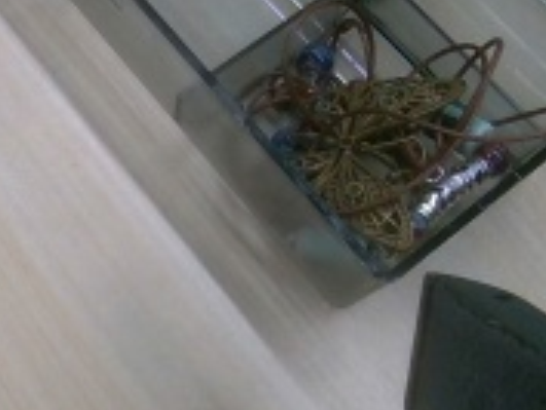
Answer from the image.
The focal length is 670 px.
Question: Which of the spot at (112, 257) and the box at pixel (331, 257) is at the front, depth-wise?
Answer: I'd say the box at pixel (331, 257).

Question: What is the depth value of the spot at (242, 325)?
Answer: About 6.6 inches from the camera.

Question: Hey, which is nearer the camera, the spot at (350, 152) or the spot at (350, 16)?
Answer: The spot at (350, 152) is in front.

